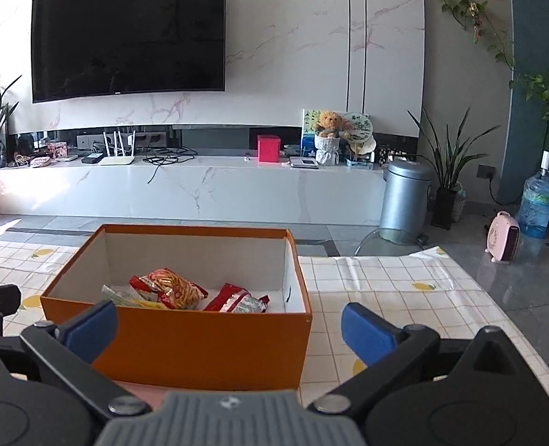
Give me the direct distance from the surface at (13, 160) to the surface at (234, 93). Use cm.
153
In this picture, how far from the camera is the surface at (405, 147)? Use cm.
202
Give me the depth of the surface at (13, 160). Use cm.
181
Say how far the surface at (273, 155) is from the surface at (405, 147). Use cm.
83
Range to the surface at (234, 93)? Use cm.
185
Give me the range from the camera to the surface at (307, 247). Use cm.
165
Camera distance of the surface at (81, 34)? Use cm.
153
